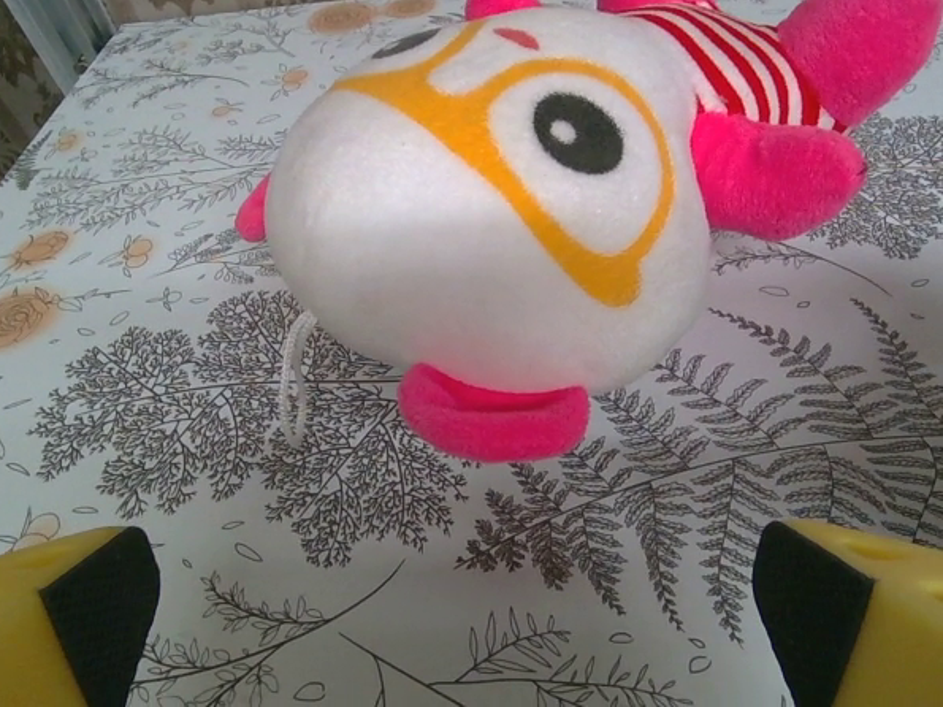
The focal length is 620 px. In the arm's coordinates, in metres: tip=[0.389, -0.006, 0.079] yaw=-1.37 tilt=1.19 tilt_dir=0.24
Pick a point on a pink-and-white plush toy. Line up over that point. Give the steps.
Pink-and-white plush toy: pixel (531, 200)
Where the gripper would land: (481, 661)
Gap right in the picture ≈ 0.018 m
Gap up in the picture ≈ 0.065 m
Picture right, in the arm's axes = (cos(yaw), sin(yaw)) = (cos(-1.37), sin(-1.37)) = (0.199, -0.980)
Picture up, in the arm's axes = (-sin(yaw), cos(yaw)) = (0.980, 0.199)
Move = gap right × picture right + gap up × picture up = 0.018 × (0.199, -0.980) + 0.065 × (0.980, 0.199) = (0.067, -0.005) m
New position = tip + move = (0.389, -0.006) + (0.067, -0.005) = (0.456, -0.011) m
Length of the move = √(0.067² + (-0.005)²) = 0.067 m
Lined up before moving (within 0.02 m)? 0.067 ≥ 0.02, so no
